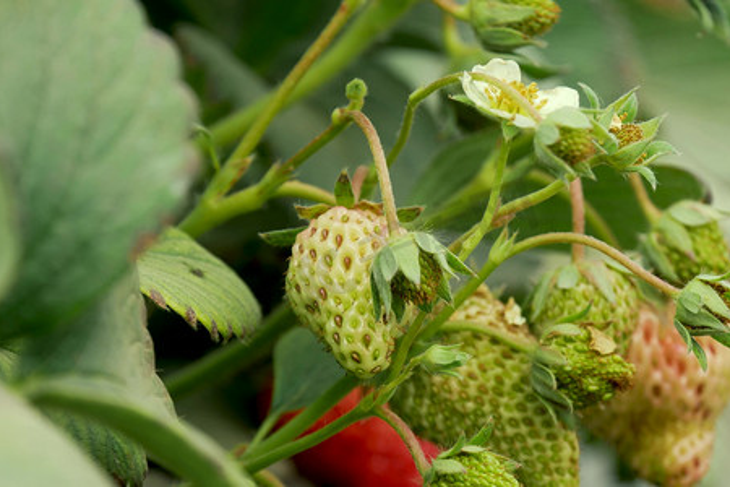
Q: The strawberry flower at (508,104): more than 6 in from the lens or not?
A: yes
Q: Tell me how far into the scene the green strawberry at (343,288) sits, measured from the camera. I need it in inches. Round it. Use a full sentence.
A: The depth at the green strawberry at (343,288) is 12 in.
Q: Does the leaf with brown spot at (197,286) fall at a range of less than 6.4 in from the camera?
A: no
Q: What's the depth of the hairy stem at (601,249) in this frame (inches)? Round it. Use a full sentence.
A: From where the picture was taken, the hairy stem at (601,249) is about 12 in away.
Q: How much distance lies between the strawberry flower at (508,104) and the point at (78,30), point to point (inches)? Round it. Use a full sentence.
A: Measured in 3D, the distance from the strawberry flower at (508,104) to the point at (78,30) is 4 in.
